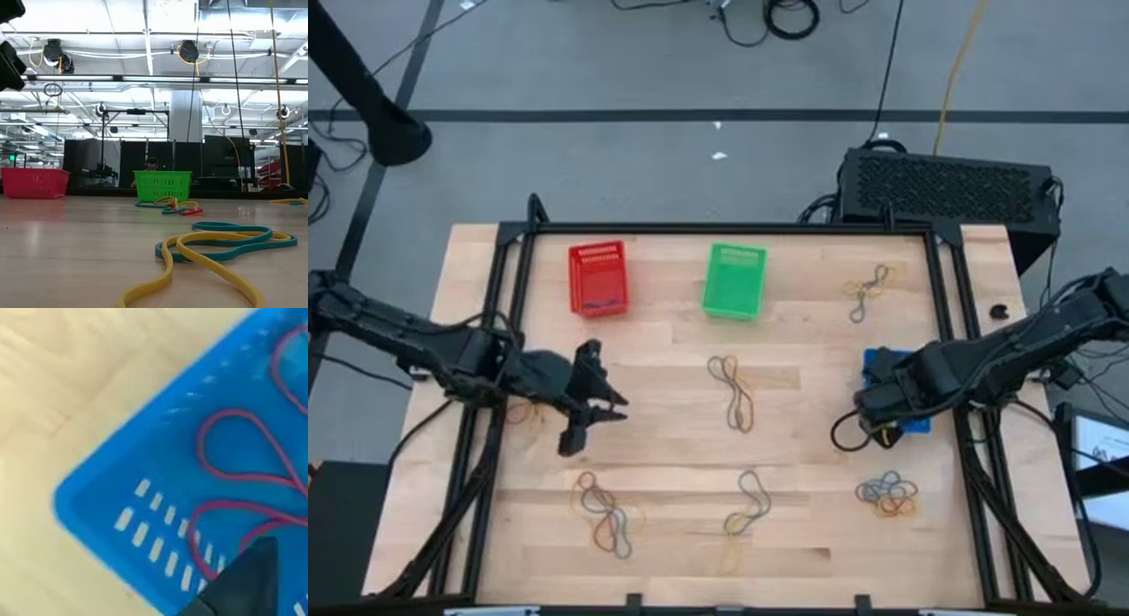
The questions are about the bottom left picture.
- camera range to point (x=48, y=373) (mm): 187
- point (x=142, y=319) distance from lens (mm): 180
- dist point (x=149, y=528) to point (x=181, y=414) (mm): 46
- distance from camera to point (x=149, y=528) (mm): 163
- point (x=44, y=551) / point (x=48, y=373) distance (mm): 69
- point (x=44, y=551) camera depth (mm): 204
